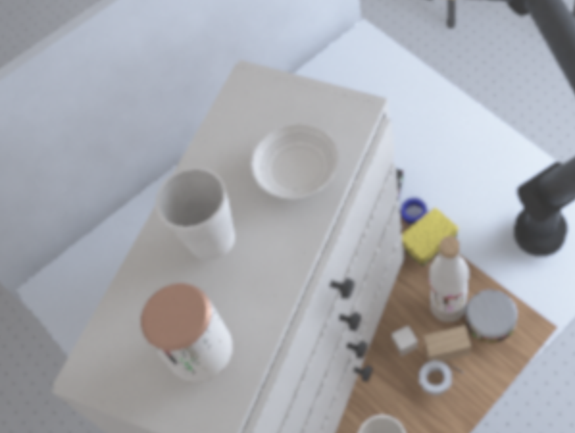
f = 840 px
estimated 3D distance, the can at (x=187, y=331) to the block at (x=447, y=345) ... 0.6 m
the block at (x=447, y=345) distance from lens ... 1.4 m
range the spot at pixel (x=558, y=135) to the spot at pixel (x=408, y=220) ... 1.1 m
the can at (x=187, y=331) z distance from camera ... 0.9 m
estimated depth of the bottle at (x=449, y=281) ... 1.3 m
